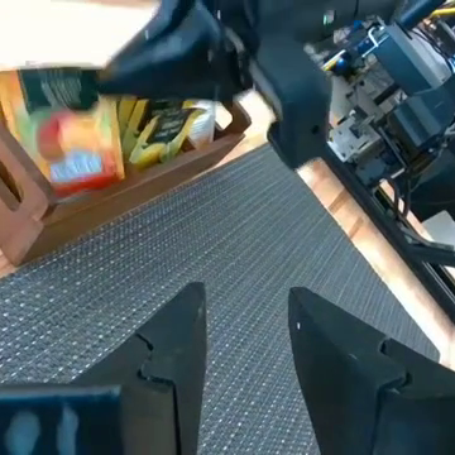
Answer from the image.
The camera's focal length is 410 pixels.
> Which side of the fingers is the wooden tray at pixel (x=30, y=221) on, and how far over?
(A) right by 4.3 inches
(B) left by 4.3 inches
B
